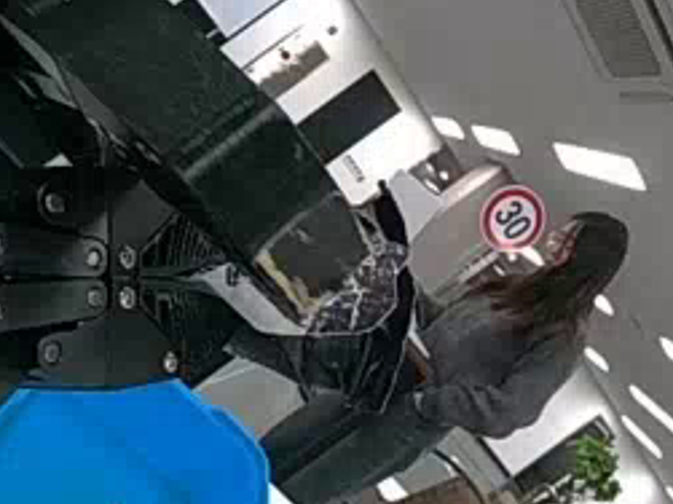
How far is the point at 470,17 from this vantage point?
15.219ft

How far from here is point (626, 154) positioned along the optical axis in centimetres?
368.5

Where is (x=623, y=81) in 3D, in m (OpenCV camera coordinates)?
(1.684, -1.008, 3.244)

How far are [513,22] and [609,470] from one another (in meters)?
5.687

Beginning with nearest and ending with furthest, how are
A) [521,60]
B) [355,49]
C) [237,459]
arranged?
1. [237,459]
2. [521,60]
3. [355,49]

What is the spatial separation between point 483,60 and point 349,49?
7.829ft

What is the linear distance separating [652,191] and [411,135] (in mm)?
4001

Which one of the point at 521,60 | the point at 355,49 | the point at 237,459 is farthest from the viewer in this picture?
the point at 355,49

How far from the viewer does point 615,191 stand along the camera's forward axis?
13.539 feet

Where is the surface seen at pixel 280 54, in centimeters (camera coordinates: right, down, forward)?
(-60.1, -221.3, 678.4)

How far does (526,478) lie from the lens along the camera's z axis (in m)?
7.047

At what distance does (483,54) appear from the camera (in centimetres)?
479.9

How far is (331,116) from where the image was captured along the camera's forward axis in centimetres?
717.4

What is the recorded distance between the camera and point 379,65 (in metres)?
6.998

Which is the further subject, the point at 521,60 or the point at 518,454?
the point at 518,454

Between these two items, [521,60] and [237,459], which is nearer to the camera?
[237,459]

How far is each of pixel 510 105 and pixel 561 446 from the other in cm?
457.7

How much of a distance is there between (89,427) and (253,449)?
0.148 m

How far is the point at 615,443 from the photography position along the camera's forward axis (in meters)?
6.947

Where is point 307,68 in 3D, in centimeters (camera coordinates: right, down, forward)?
(-31.0, -211.2, 689.7)

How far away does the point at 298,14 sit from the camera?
21.875 ft

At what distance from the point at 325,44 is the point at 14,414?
6.797 meters

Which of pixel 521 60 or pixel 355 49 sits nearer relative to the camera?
pixel 521 60
